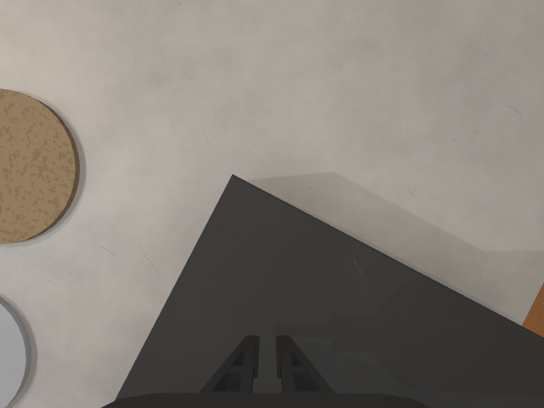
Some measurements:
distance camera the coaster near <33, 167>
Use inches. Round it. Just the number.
6
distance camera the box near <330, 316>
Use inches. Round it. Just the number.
5
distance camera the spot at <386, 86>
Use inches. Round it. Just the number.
6
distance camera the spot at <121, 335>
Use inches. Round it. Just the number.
7
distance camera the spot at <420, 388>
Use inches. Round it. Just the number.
5
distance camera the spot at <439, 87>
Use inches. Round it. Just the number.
6
